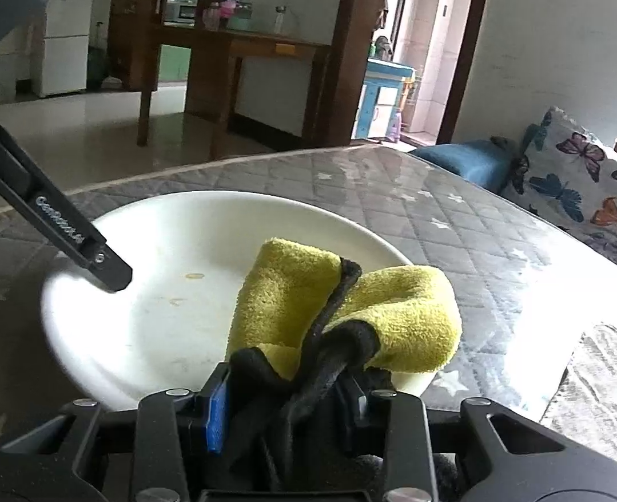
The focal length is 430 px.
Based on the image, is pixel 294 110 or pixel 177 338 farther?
pixel 294 110

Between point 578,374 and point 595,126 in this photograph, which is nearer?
point 578,374

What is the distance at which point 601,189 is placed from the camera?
1.377 metres

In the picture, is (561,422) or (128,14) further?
(128,14)

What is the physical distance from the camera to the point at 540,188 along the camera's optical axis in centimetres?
152.7

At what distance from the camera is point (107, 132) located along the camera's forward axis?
8.760 ft

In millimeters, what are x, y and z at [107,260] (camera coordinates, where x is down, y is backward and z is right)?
(4, -196, -100)

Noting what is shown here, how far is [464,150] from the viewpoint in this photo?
146.5 centimetres

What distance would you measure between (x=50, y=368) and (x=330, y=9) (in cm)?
253.6

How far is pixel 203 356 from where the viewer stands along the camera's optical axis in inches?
8.89

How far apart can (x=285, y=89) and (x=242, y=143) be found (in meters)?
0.480

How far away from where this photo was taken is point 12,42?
123.24 inches

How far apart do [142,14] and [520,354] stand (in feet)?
14.770

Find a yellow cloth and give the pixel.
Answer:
(341, 312)

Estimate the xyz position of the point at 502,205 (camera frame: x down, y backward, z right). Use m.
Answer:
(-0.071, -0.603, 0.296)

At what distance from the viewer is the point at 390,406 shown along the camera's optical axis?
85 millimetres

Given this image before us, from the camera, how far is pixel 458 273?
1.263 feet

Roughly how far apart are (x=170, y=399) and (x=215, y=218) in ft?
0.772
